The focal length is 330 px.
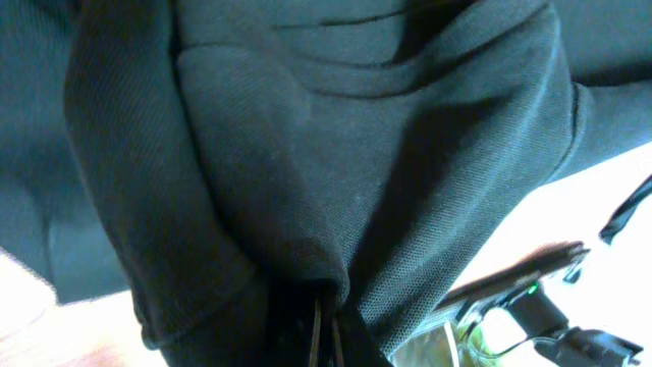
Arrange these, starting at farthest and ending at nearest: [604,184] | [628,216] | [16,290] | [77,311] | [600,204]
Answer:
1. [628,216]
2. [600,204]
3. [604,184]
4. [77,311]
5. [16,290]

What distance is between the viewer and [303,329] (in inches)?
2.62

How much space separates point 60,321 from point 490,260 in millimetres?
440

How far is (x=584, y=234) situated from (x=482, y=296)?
0.688 feet

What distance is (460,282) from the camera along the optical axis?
442 millimetres

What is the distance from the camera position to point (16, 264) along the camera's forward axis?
0.172m

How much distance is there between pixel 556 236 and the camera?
463 millimetres

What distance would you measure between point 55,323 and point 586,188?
1.712ft

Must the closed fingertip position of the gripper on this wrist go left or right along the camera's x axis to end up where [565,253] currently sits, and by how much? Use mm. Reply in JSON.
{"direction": "right", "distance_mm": 377}

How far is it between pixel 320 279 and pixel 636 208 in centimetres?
58.5

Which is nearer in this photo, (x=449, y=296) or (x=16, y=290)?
(x=16, y=290)

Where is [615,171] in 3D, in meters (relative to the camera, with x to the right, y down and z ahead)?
(0.344, -0.015, 0.390)

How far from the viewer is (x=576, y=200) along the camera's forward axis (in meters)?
0.401

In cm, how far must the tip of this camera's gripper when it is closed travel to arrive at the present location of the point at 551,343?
44.4

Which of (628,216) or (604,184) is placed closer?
(604,184)

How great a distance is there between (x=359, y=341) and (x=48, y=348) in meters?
0.269

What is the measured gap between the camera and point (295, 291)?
0.328 ft

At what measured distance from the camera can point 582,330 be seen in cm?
39.6

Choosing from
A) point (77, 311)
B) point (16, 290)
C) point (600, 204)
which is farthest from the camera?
point (600, 204)

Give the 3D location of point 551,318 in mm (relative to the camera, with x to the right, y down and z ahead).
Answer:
(290, 173, 424)

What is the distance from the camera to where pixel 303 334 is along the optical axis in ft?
0.212

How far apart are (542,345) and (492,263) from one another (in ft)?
0.367

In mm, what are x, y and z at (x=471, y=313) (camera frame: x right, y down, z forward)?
(203, 182, 464)

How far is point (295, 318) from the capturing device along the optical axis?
0.071 m

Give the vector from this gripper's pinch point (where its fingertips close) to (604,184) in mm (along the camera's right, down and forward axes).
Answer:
(340, -34, 305)

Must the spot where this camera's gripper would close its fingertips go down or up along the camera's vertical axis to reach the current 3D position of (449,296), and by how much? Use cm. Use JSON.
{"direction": "down", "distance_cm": 12.1}
